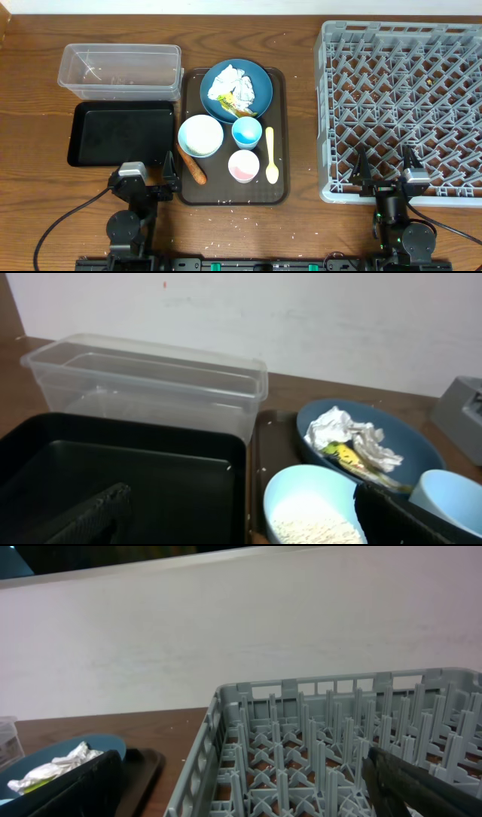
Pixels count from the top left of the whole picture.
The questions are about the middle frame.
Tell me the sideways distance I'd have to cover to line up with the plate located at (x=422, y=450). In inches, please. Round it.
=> Right: 10 in
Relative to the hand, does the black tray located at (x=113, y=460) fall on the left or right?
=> Left
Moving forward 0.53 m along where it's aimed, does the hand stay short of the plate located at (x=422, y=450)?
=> No
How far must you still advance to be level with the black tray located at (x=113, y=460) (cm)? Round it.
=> 18 cm
